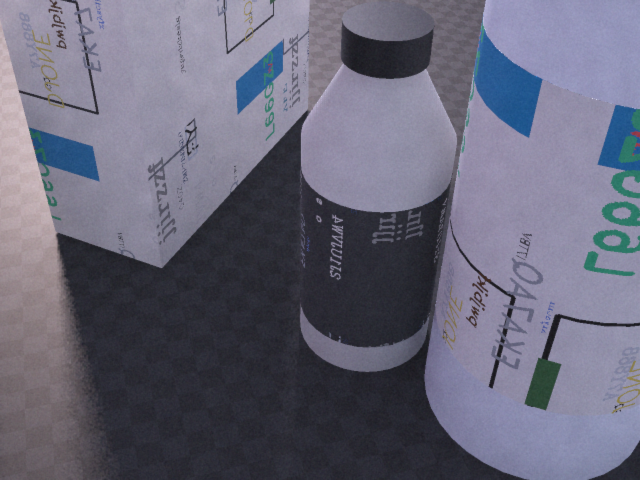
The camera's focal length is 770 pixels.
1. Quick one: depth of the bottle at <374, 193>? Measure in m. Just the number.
0.261
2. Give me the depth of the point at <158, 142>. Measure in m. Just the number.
0.331
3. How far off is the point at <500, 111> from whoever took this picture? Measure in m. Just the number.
0.211
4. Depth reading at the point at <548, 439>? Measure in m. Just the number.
0.266
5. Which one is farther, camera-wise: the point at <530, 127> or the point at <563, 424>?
point at <563, 424>
